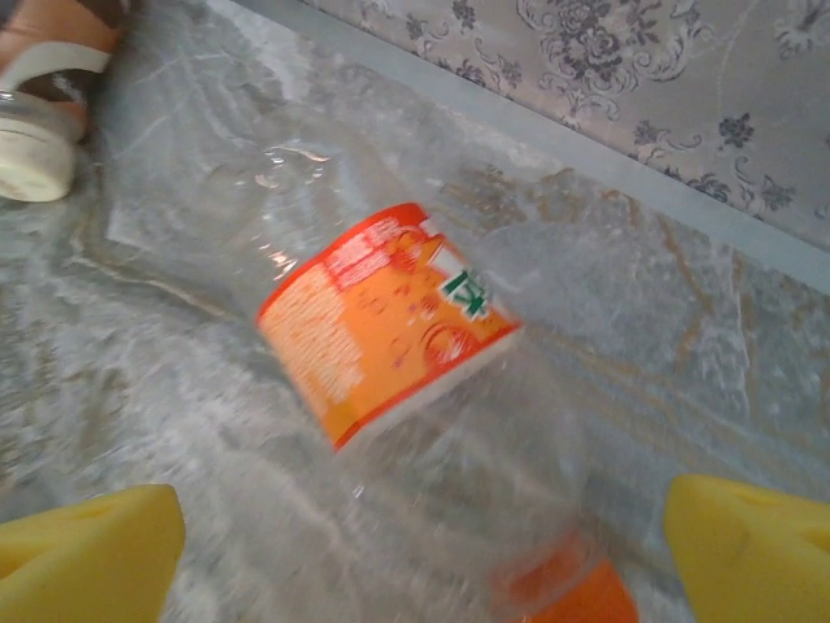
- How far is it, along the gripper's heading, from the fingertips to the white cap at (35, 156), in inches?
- The white cap at (35, 156) is 5 in ahead.
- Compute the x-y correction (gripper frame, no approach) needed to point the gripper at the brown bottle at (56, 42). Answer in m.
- The sideways and vertical offset from the gripper's axis to the brown bottle at (56, 42) is 0.14 m to the left and 0.08 m up.
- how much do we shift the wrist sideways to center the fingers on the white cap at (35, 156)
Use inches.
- That's 5 in to the left.
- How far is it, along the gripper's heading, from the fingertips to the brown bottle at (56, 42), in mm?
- 149 mm along the approach axis.
